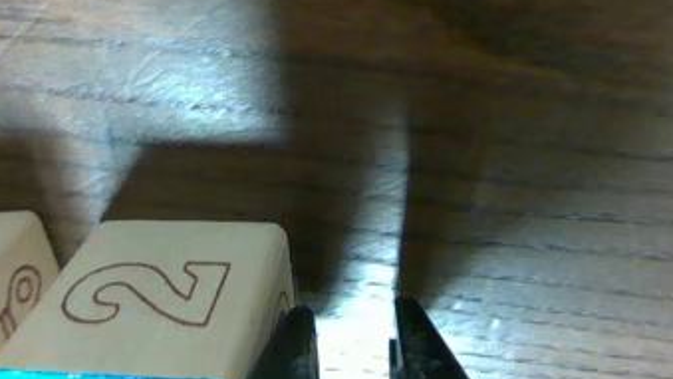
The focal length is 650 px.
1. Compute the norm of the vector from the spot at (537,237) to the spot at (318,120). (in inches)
Looks like 1.4in.
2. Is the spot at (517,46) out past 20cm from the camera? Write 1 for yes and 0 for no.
0
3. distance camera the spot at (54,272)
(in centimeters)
The camera is 10.3cm from the spot at (54,272).
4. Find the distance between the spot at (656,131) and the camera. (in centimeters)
That's 8.2cm.
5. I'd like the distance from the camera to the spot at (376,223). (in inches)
Estimated at 3.7in.
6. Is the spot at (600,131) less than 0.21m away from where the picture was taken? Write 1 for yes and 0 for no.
1
